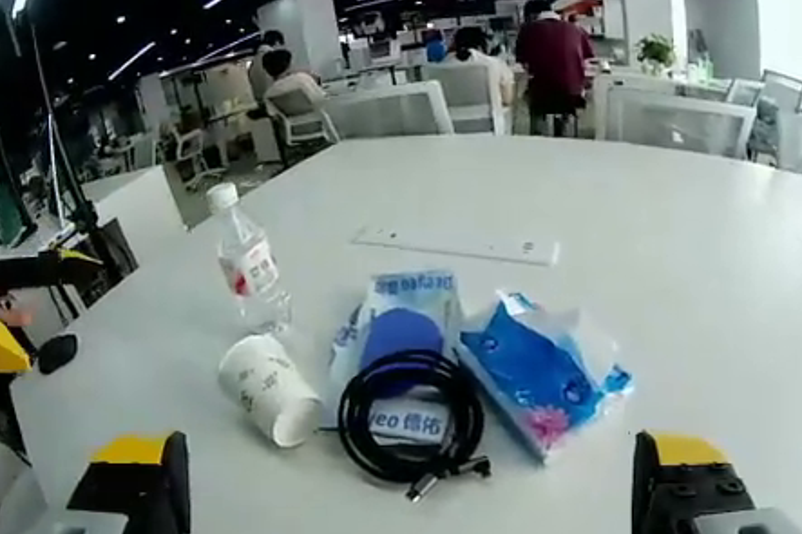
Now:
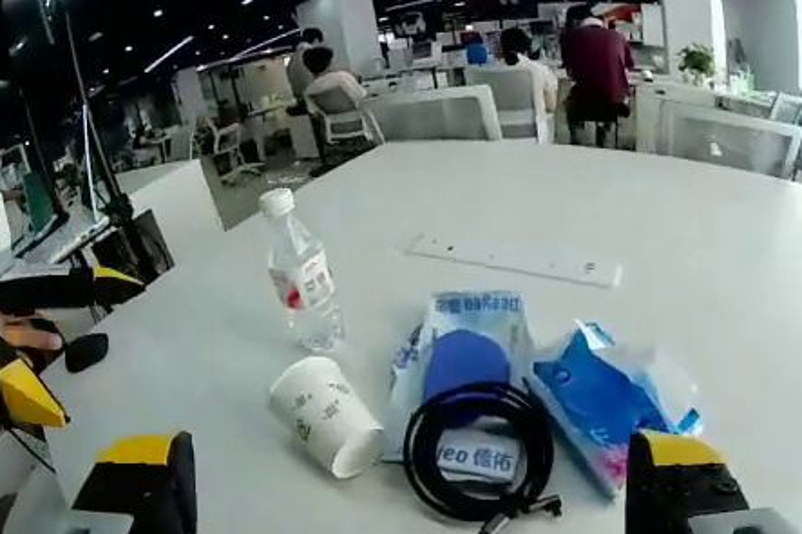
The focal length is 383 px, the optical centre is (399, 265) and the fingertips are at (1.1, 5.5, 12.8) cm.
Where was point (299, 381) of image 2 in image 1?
[244, 358]
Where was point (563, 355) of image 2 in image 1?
[490, 325]
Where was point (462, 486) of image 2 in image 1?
[394, 449]
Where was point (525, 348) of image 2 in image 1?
[457, 321]
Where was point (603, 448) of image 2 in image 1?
[528, 409]
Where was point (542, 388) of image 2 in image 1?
[469, 356]
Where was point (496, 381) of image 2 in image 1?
[429, 353]
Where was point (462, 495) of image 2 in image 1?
[394, 457]
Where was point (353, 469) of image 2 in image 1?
[296, 438]
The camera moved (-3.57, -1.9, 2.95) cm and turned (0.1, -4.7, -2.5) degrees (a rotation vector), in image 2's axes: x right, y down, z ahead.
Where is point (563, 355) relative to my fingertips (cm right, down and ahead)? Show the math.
Same point in image 1: (490, 325)
Lens distortion: too large to triangulate
Depth ≈ 29.7 cm
Right of the camera ≈ 13.9 cm
Down from the camera ≈ 7.7 cm
Offset = (right, down, depth) − fingertips = (13.9, 7.7, 29.7) − (1.1, 5.5, 12.8) = (12.8, 2.2, 16.9) cm
Would closing now pinch that exact spot? no
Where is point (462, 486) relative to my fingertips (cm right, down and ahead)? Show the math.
Same point in image 1: (394, 449)
Lens distortion: too large to triangulate
Depth ≈ 26.0 cm
Right of the camera ≈ 4.9 cm
Down from the camera ≈ 17.2 cm
Offset = (right, down, depth) − fingertips = (4.9, 17.2, 26.0) − (1.1, 5.5, 12.8) = (3.8, 11.7, 13.2) cm
Would closing now pinch that exact spot? no
